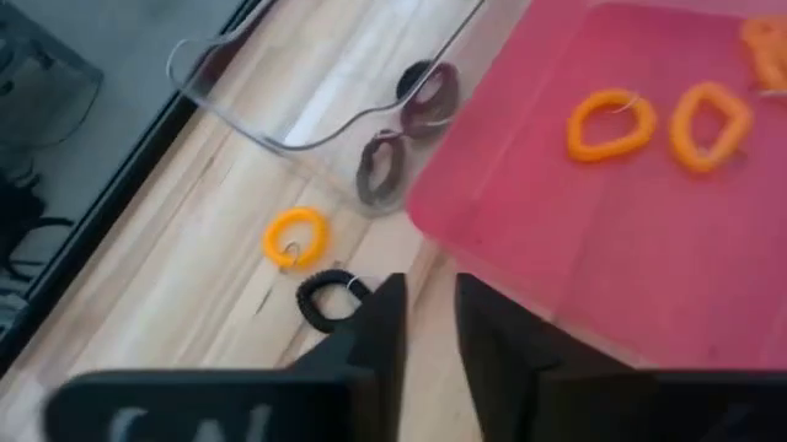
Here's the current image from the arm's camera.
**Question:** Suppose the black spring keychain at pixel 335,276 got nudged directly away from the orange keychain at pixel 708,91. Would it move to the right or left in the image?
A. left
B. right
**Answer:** A

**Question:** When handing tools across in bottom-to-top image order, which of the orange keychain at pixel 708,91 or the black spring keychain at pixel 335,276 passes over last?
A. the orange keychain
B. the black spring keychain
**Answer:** A

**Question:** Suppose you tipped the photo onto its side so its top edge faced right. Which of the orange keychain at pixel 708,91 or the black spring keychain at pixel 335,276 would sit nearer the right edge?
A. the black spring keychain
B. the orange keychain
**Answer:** B

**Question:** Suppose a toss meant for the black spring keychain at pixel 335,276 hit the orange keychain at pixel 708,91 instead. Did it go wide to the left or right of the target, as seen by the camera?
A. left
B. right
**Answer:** B

